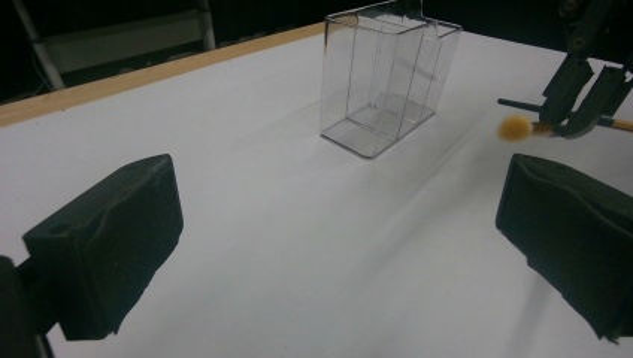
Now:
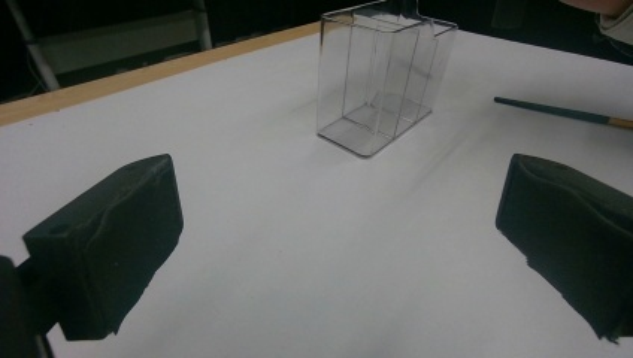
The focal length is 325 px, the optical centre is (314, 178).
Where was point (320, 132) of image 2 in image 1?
[323, 133]
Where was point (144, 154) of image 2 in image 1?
[148, 154]
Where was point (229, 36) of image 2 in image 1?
[232, 36]
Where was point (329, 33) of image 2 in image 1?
[333, 34]
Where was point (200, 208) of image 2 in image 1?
[204, 207]
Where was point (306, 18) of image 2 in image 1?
[311, 19]
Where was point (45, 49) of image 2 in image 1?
[50, 49]
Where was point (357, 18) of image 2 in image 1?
[361, 20]
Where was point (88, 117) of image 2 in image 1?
[93, 116]
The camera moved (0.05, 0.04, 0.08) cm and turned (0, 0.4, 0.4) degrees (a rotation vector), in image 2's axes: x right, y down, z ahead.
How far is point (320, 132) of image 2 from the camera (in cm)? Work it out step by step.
Same point in image 1: (323, 133)
Lens distortion: small
Corrected for the turn = (323, 133) rotated by (0, -0.4, -0.4) degrees = (320, 133)
Disparity in y = 133 - 132 = 1 px, too small to triangulate
Estimated depth ≈ 28.9 cm
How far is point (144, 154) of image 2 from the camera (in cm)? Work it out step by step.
Same point in image 1: (148, 154)
Lens distortion: small
Corrected for the turn = (148, 154) rotated by (0, -0.4, -0.4) degrees = (145, 155)
Disparity in x = 145 - 144 = 1 px, too small to triangulate
Estimated depth ≈ 26.3 cm
